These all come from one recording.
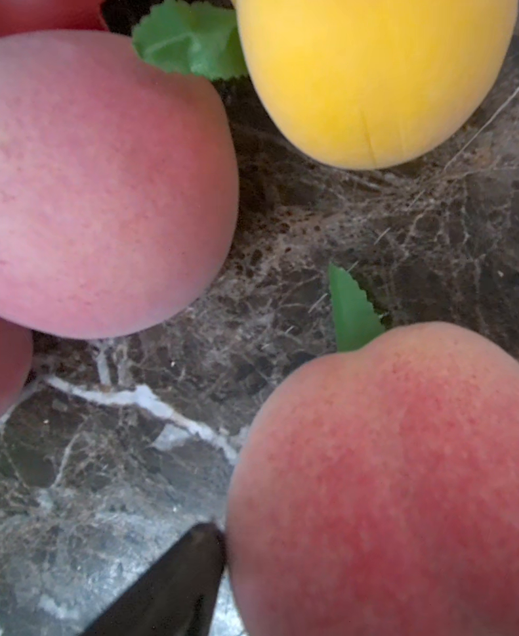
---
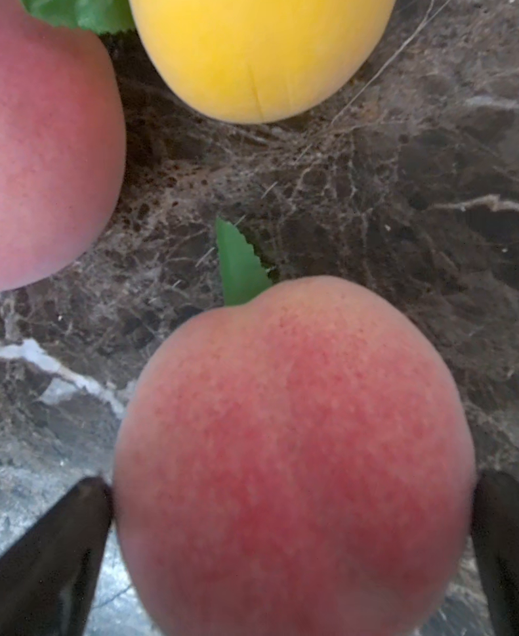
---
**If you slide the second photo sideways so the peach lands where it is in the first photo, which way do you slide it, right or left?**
Right

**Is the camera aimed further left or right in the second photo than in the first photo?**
Right

